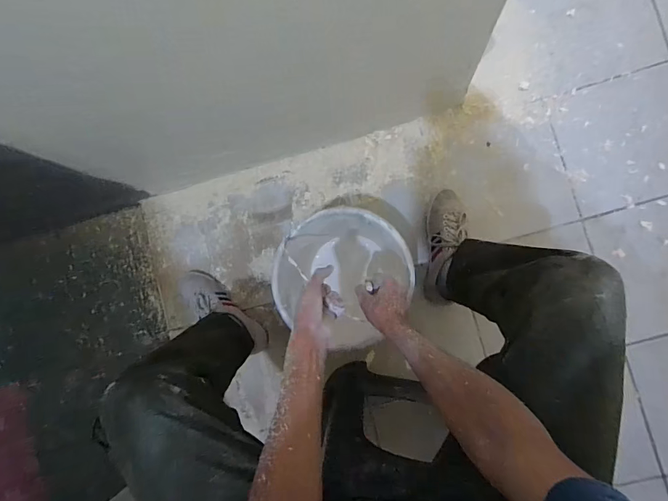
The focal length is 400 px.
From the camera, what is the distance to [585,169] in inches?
36.44

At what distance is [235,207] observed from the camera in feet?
3.453

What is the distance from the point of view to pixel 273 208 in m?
1.034

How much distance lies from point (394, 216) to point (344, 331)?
307mm

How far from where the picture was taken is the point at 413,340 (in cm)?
54.6

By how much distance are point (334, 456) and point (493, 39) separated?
39.25 inches

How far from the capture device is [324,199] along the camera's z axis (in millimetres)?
1014

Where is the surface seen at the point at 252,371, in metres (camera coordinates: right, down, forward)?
(-0.210, 0.314, 1.033)

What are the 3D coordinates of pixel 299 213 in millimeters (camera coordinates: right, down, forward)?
(-86, -94, 1022)

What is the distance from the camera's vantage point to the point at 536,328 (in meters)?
0.454

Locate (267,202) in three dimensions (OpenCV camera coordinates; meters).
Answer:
(-0.170, -0.122, 1.037)

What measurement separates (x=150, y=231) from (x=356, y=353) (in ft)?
2.087

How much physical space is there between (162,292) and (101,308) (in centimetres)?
19.6

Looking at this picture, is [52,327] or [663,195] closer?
[663,195]

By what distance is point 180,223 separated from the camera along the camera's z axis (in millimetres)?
1064

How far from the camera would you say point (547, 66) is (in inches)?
37.77

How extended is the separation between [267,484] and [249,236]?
2.301 ft

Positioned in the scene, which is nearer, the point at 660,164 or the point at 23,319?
the point at 660,164

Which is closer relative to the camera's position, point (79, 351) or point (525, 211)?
point (525, 211)

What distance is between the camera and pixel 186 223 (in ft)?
3.494

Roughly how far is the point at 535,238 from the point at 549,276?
524 millimetres
